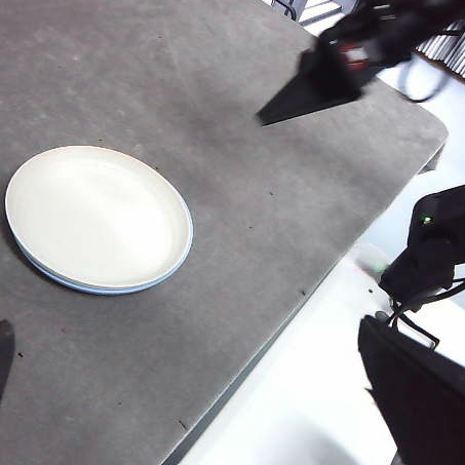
the white plate seen at column 94, row 218 fingertip range: 425 mm
